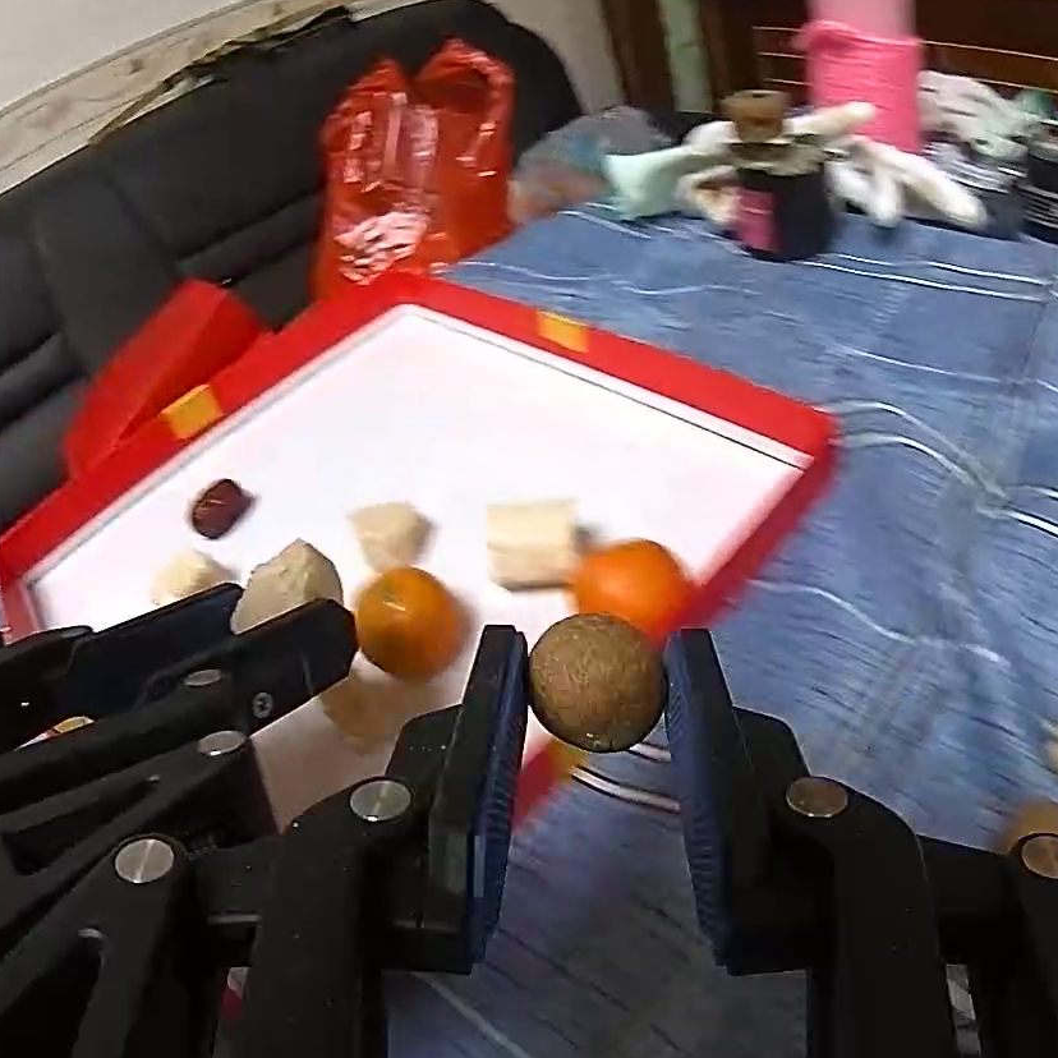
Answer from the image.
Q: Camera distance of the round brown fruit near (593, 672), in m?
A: Estimated at 0.112 m.
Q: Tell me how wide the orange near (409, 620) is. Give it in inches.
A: About 1.3 in across.
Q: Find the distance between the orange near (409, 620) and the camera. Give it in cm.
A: Around 22.3 cm.
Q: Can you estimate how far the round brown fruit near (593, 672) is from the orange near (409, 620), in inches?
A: About 4.9 in apart.
